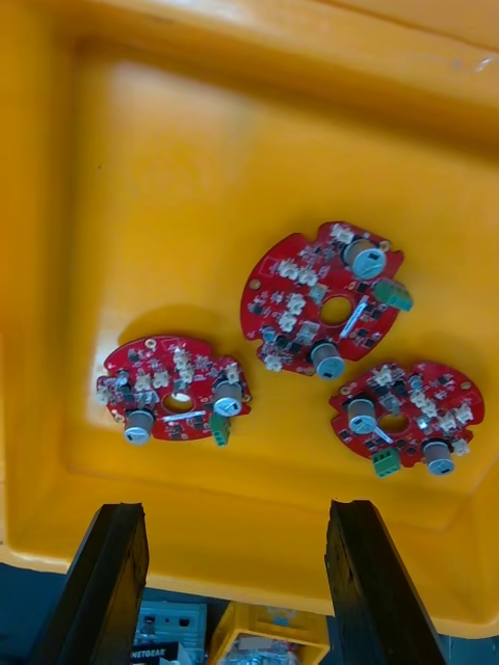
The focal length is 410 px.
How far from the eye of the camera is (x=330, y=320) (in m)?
0.233

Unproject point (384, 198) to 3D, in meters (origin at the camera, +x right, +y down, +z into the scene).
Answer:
(0.072, -0.062, 0.203)

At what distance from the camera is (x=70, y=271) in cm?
21.9

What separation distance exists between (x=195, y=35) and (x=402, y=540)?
13.44 inches

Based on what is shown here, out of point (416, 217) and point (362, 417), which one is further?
point (362, 417)

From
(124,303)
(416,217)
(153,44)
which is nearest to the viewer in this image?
(153,44)

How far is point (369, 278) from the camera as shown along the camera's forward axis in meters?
0.199

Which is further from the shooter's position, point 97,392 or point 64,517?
point 64,517

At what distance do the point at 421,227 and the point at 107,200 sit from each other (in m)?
0.160

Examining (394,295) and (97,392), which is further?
(97,392)

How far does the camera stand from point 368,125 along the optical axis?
0.184m

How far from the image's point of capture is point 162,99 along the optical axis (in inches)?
7.16

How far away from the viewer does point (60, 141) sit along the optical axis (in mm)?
180

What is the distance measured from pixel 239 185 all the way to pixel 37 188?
9.2 centimetres

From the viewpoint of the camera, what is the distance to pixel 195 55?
0.156m

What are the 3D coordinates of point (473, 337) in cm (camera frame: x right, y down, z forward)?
(13.7, 0.9, 23.8)

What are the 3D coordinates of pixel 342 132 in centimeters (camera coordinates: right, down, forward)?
(4.8, -8.8, 18.8)

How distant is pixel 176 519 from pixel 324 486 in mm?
110

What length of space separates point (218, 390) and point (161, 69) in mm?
164

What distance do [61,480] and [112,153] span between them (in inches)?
8.86

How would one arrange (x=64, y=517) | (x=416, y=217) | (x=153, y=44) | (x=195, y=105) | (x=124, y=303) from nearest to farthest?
(x=153, y=44) → (x=195, y=105) → (x=416, y=217) → (x=124, y=303) → (x=64, y=517)

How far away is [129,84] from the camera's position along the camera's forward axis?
0.583 ft

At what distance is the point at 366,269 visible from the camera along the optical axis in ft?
0.646
